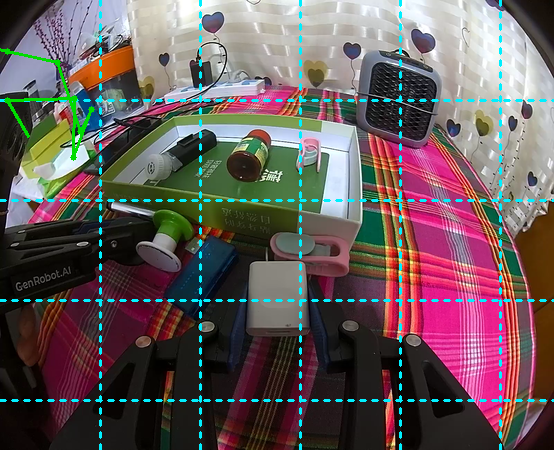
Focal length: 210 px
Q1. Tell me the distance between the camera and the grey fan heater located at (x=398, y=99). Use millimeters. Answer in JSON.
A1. {"estimate_mm": 202}

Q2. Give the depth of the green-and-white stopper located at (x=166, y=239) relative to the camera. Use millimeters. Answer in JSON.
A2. {"estimate_mm": 124}

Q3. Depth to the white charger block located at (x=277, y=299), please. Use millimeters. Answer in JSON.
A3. {"estimate_mm": 105}

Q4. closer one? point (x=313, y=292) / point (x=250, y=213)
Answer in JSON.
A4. {"estimate": "point (x=313, y=292)"}

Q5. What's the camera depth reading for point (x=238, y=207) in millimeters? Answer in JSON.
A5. {"estimate_mm": 129}

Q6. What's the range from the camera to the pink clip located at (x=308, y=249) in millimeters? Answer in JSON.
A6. {"estimate_mm": 122}

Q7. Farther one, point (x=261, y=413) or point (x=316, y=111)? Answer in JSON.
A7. {"estimate": "point (x=316, y=111)"}

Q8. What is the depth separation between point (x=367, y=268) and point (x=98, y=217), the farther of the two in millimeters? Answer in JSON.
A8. {"estimate_mm": 38}

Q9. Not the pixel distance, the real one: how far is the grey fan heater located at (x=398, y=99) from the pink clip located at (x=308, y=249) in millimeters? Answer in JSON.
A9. {"estimate_mm": 245}

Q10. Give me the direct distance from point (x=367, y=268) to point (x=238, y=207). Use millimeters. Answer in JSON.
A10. {"estimate_mm": 95}

